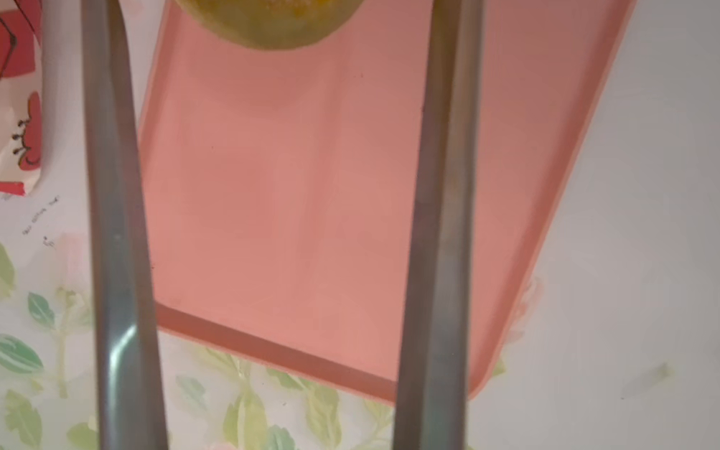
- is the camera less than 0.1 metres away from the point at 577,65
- No
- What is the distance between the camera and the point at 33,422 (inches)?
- 10.0 inches
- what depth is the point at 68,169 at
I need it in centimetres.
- 24.2 centimetres
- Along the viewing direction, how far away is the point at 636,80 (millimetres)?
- 282 millimetres
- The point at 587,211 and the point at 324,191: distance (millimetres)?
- 144 millimetres
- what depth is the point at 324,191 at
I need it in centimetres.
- 25.8 centimetres
